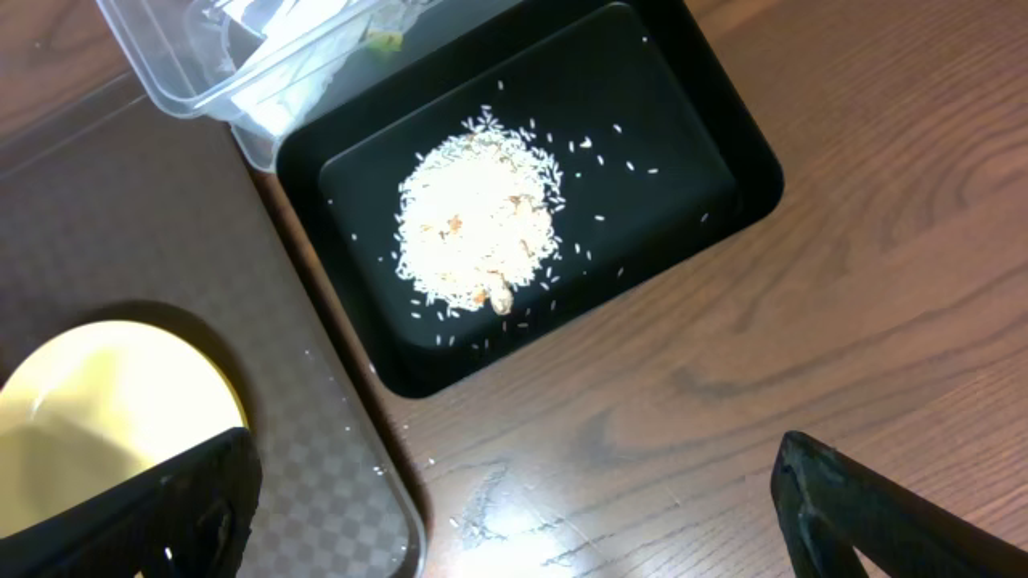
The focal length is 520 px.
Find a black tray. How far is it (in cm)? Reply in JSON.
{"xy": [601, 65], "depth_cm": 35.1}
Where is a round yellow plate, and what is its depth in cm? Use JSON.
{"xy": [116, 398], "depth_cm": 36.3}
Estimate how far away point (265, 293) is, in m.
0.361
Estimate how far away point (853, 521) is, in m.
0.072
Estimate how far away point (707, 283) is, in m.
0.341
